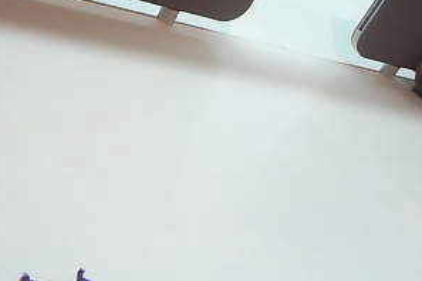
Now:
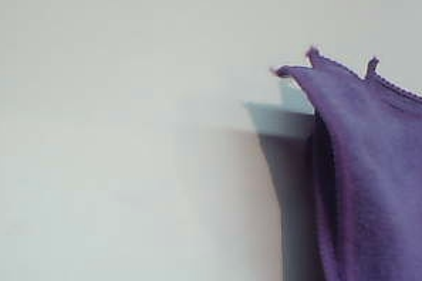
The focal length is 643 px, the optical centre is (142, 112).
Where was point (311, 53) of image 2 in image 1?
[24, 278]
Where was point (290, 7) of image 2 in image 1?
[24, 221]
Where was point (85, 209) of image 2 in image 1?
out of view
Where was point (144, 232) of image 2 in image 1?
out of view
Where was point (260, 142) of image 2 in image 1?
out of view
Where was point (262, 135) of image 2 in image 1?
out of view
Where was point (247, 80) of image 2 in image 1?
out of view
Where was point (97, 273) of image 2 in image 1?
out of view
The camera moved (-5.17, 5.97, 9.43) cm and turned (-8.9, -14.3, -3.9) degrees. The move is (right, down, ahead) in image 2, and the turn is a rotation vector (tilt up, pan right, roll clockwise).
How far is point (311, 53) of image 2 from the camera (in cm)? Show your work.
Match in image 1: (24, 278)
Lens distortion: small
Corrected for the turn = (24, 278) rotated by (8.9, 14.3, 3.9) degrees = (180, 170)
Disparity in x = 180 - 311 = -131 px
Pixels from centre = 180 - 142 = 38 px
Depth = (focal length * move right - pixels from centre * move ahead) / disparity = (643 * (-5.17) - 38 * 9.43) / (-131) = (-3324.31 - 358.34) / (-131) = -3682.65 / (-131) = 28.1 cm
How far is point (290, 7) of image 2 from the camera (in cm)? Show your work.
Match in image 1: (24, 221)
Lens distortion: small
Corrected for the turn = (24, 221) rotated by (8.9, 14.3, 3.9) degrees = (183, 116)
Disparity in y = 116 - 7 = 109 px
Pixels from centre = 116 - 112 = 4 px
Depth = (focal length * move down - pixels from centre * move ahead) / disparity = (643 * 5.97 - 4 * 9.43) / 109 = (3838.71 - 37.72) / 109 = 3800.99 / 109 = 34.9 cm
